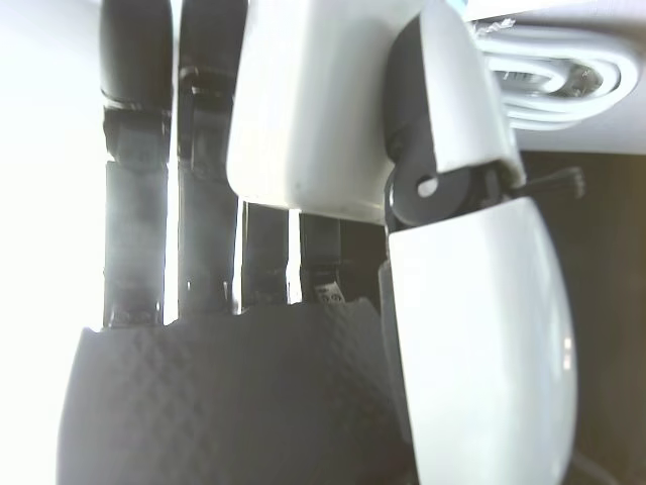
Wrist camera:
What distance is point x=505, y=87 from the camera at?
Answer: 19.6 cm
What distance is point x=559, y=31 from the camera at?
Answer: 15.8 cm
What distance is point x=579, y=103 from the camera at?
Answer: 18.8 cm
